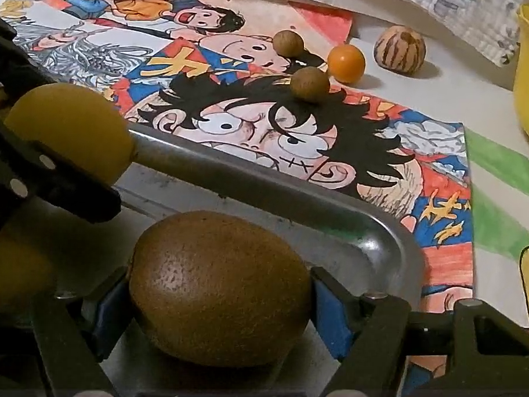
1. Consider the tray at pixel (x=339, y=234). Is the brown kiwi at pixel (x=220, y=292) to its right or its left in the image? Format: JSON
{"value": "left"}
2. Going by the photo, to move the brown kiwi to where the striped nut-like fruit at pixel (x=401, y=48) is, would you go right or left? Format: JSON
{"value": "right"}
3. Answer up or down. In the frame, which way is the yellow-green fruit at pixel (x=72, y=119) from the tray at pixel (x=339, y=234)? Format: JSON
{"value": "up"}
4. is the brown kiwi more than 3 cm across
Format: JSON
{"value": true}
